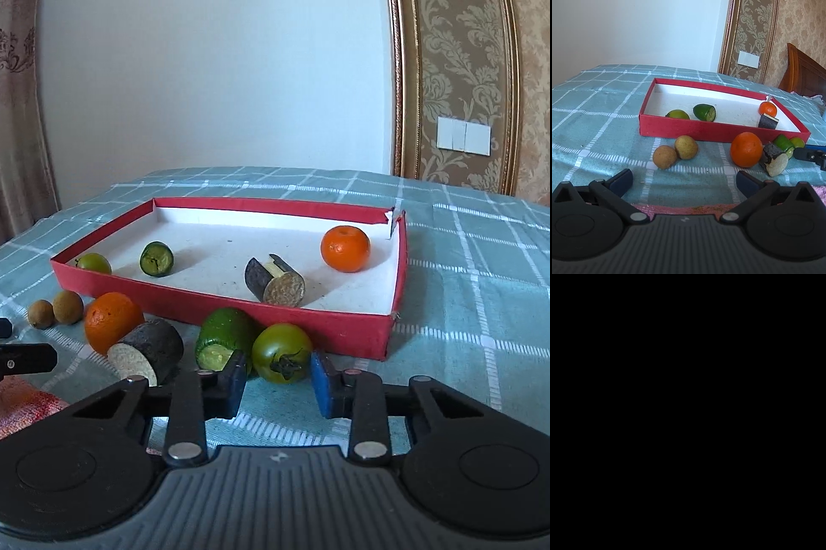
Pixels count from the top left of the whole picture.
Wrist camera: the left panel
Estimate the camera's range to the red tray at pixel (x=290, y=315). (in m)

approx. 0.180 m

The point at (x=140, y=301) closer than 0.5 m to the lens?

yes

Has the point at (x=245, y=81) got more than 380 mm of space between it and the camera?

yes

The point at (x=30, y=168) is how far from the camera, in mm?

approx. 874 mm

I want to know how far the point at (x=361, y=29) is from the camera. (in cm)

approx. 66.2 cm

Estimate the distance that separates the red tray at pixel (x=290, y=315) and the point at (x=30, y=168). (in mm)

approx. 1234 mm

